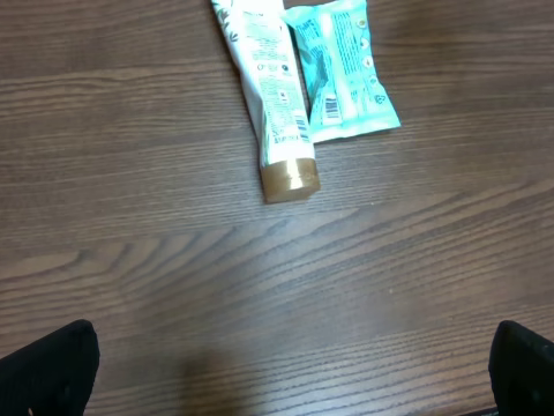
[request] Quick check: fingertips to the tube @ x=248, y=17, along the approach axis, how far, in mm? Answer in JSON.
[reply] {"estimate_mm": 302}
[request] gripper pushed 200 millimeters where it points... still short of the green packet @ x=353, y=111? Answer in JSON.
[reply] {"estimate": true}
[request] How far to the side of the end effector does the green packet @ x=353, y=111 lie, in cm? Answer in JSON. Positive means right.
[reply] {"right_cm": 6.0}
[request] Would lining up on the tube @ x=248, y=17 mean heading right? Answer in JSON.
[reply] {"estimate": false}
